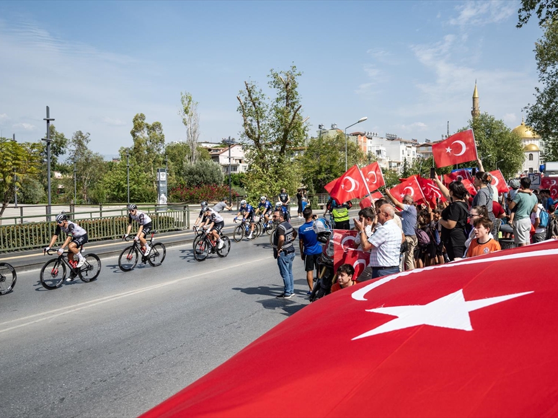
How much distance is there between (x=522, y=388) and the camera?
4.61 ft

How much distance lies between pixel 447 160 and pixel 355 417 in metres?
11.4

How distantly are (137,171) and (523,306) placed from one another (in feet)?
203

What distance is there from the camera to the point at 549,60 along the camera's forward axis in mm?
43079

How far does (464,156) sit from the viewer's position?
11.8 meters

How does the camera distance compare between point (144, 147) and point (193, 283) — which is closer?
point (193, 283)

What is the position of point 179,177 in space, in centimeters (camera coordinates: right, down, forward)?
(-1382, -440, 6882)

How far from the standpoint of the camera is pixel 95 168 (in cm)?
7075

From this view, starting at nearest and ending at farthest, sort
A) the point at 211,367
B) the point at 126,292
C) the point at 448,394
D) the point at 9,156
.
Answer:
1. the point at 448,394
2. the point at 211,367
3. the point at 126,292
4. the point at 9,156

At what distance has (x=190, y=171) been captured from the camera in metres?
63.3

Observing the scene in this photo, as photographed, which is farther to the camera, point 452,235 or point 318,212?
point 318,212

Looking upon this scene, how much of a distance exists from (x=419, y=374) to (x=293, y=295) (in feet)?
27.2

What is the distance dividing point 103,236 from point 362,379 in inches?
823

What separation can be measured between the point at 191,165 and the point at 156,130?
1627 cm

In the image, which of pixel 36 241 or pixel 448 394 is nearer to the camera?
pixel 448 394

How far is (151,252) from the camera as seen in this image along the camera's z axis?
14318 mm

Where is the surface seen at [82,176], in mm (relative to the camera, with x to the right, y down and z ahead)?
(-27597, -4610, 69642)

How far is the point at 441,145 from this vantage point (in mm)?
12327

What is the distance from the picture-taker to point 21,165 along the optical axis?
32.6m

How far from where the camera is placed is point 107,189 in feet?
197

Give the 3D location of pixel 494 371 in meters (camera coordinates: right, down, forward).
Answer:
(0.66, 0.50, 1.49)

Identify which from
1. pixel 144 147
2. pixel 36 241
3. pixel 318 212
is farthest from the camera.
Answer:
pixel 144 147

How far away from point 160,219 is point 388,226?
1955 cm
